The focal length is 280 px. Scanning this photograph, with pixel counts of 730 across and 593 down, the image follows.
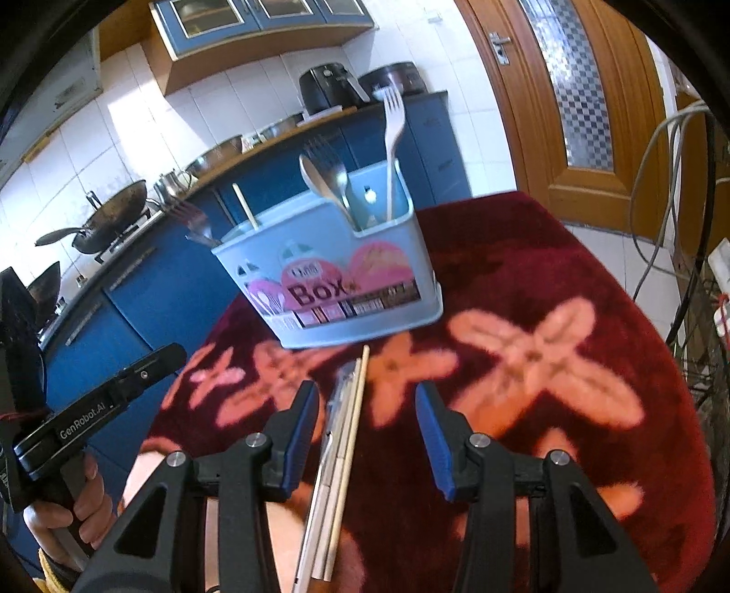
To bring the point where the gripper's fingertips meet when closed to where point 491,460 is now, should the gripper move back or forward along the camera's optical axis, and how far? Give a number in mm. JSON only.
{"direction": "back", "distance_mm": 63}

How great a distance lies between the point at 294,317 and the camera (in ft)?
0.905

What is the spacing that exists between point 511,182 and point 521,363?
1.466m

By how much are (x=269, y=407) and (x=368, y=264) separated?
0.159 m

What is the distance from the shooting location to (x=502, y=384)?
0.574ft

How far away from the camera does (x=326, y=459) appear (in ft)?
0.582

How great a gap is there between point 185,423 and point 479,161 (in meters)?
1.642

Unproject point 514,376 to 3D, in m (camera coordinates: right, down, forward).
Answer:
(0.106, 0.042, 0.176)

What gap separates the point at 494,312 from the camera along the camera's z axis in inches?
9.23

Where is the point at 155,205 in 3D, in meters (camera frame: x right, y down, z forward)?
(-0.822, -0.437, 0.800)

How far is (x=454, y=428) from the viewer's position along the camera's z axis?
85 millimetres

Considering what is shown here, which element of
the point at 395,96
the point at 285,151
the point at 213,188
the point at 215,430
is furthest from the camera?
the point at 285,151

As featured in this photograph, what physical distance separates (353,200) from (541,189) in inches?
55.00

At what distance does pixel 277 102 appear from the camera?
1032 millimetres

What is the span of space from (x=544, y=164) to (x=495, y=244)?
1.214 m

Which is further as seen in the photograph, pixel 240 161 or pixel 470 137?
pixel 470 137

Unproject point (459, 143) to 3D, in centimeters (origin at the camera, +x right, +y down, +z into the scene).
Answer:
(51.7, -96.2, 127.1)

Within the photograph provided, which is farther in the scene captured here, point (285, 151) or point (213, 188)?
point (285, 151)

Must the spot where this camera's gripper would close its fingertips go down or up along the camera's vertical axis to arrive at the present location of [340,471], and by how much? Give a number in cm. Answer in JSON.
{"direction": "down", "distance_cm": 6.7}

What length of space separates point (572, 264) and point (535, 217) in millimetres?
124

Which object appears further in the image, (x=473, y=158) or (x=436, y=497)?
(x=473, y=158)

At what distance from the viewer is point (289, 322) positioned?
28.4 centimetres

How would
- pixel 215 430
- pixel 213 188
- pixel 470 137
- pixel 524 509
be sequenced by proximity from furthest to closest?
1. pixel 470 137
2. pixel 213 188
3. pixel 215 430
4. pixel 524 509

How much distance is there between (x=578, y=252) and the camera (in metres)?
0.243

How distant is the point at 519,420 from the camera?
5.87 inches

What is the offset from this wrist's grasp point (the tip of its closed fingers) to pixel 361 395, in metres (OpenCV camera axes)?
(-0.004, 0.025, 0.083)

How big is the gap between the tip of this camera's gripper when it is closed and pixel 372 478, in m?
0.074
